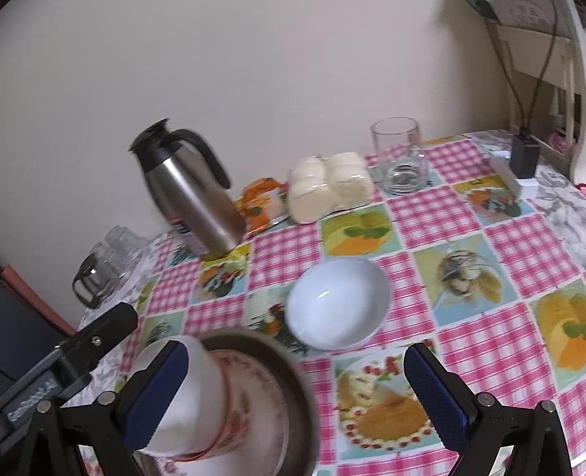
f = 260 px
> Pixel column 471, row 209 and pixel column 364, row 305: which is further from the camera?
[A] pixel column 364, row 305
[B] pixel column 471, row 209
[B] pixel column 471, row 209
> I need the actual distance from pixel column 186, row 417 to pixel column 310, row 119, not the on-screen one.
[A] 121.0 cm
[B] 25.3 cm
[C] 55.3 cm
[C] 55.3 cm
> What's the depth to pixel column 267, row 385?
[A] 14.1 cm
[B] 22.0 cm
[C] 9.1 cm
[B] 22.0 cm
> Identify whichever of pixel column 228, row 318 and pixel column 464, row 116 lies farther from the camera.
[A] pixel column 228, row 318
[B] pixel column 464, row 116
[B] pixel column 464, row 116
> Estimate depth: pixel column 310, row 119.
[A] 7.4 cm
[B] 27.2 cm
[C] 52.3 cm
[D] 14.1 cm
[C] 52.3 cm
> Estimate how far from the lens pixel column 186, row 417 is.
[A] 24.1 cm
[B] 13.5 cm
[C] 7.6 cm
[B] 13.5 cm
